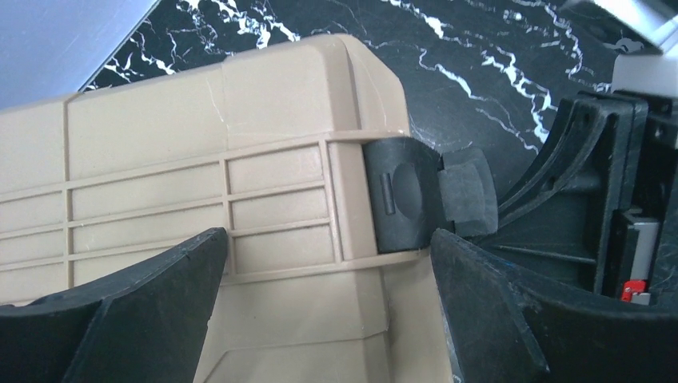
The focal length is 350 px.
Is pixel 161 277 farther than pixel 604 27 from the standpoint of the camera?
No

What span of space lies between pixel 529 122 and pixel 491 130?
3.8 centimetres

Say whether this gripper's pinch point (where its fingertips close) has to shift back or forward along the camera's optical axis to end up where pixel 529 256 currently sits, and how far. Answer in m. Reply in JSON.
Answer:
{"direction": "forward", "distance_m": 0.035}

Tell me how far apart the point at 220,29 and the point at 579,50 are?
0.399 m

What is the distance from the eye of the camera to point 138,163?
6.47 inches

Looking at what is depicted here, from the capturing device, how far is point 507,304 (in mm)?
85

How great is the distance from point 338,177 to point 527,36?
33.7 cm

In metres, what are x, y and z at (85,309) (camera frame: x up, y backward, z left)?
(-0.022, -0.065, 0.047)

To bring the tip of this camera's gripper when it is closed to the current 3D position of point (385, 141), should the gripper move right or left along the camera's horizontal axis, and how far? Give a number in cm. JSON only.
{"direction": "right", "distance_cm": 2.5}

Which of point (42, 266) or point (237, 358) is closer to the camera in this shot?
point (237, 358)

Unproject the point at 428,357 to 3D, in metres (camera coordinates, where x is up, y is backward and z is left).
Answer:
(-0.076, -0.160, -0.044)

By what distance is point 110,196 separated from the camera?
16.5 cm

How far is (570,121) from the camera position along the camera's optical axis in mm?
171

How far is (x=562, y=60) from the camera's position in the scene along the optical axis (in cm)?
35.0

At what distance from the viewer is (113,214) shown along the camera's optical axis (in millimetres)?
164

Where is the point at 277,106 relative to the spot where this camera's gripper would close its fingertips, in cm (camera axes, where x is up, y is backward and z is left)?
(5.6, -0.2, 2.2)

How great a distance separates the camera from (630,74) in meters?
0.162

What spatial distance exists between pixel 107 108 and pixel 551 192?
22.3cm

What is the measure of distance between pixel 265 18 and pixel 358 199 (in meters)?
0.353

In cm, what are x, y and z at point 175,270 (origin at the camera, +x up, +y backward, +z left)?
(-2.2, -10.1, 4.6)

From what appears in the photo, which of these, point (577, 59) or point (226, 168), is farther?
point (577, 59)

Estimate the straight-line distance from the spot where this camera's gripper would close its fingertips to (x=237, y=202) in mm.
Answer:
42

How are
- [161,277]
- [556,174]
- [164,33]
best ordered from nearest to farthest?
[161,277], [556,174], [164,33]

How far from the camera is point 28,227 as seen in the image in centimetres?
17.2

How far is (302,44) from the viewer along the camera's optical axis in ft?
0.505

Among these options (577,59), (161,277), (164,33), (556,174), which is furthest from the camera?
(164,33)

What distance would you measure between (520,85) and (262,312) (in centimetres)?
34.6
